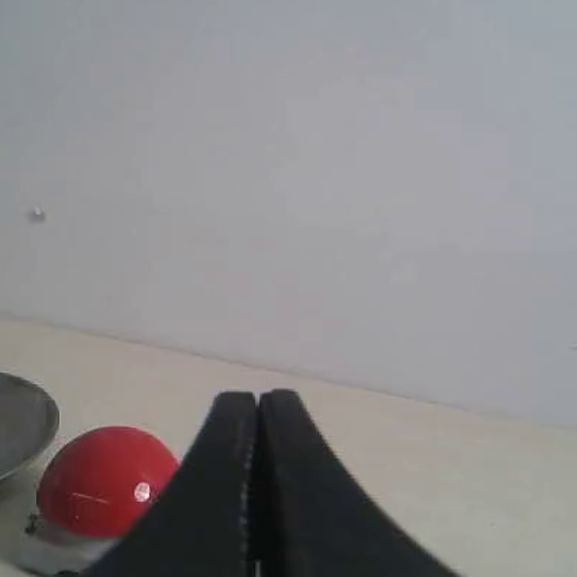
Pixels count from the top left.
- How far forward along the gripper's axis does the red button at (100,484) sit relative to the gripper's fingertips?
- 250 mm.
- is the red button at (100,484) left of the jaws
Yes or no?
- Yes.
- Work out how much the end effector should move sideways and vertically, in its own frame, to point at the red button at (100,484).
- Left: 88 mm, then down: 209 mm.
